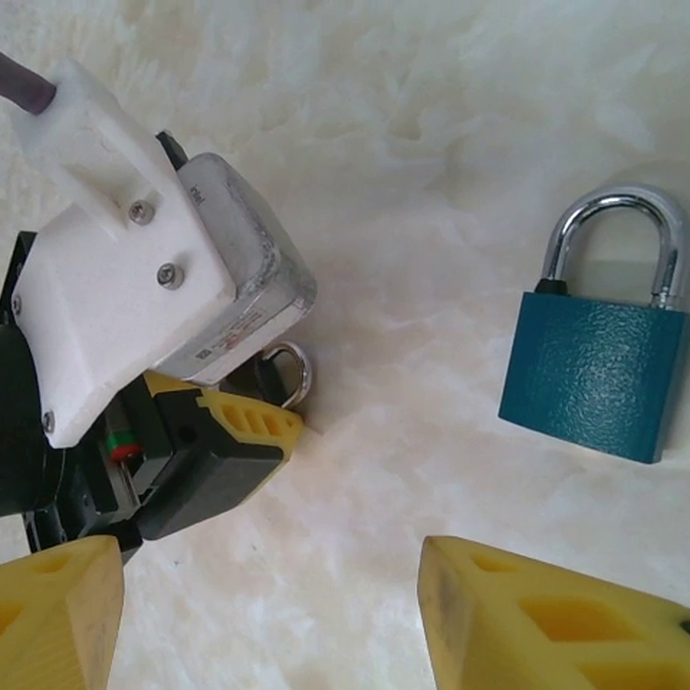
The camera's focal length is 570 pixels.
What about the larger blue padlock at (x=594, y=370), within 5 centimeters of the jaw tips? Yes or no?
No.
